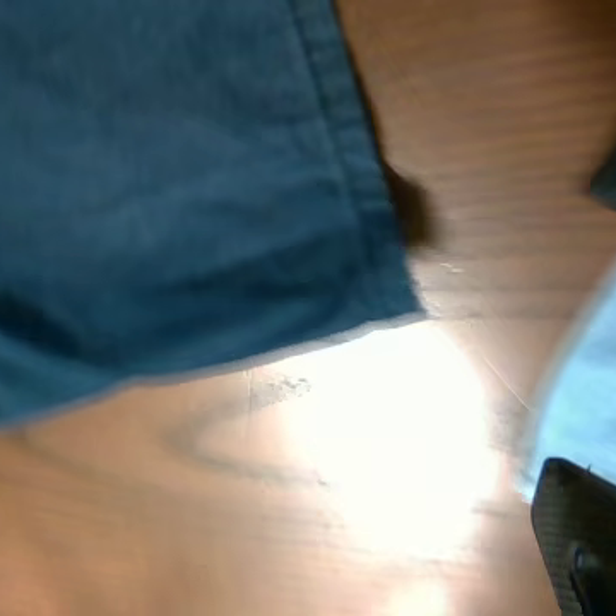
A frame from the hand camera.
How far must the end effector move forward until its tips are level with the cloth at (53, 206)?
Approx. 0.14 m.

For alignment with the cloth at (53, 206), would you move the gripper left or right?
Left.

